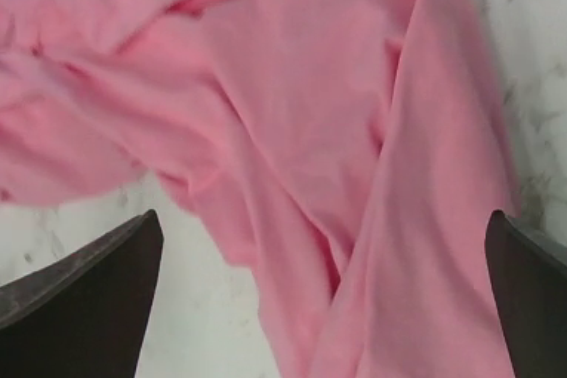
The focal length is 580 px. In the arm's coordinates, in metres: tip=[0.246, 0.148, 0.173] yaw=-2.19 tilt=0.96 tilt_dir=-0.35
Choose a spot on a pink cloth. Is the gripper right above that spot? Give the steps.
Pink cloth: pixel (290, 71)
Going straight down, the gripper lands at: (437, 201)
Offset right in the image ≈ -0.091 m
Offset up in the image ≈ 0.076 m
Image right, in the arm's axes = (cos(yaw), sin(yaw)) = (cos(-2.19), sin(-2.19)) = (-0.580, -0.814)
Image up, in the arm's axes = (-sin(yaw), cos(yaw)) = (0.814, -0.580)
Move = offset right * image right + offset up * image up = -0.091 * (-0.580, -0.814) + 0.076 * (0.814, -0.580) = (0.115, 0.030) m
Target = tip + move = (0.246, 0.148) + (0.115, 0.030) = (0.361, 0.178) m
Length of the move = sqrt(0.115^2 + 0.030^2) = 0.119 m
Lined up (within 0.02 m)? 0.119 >= 0.02, so no
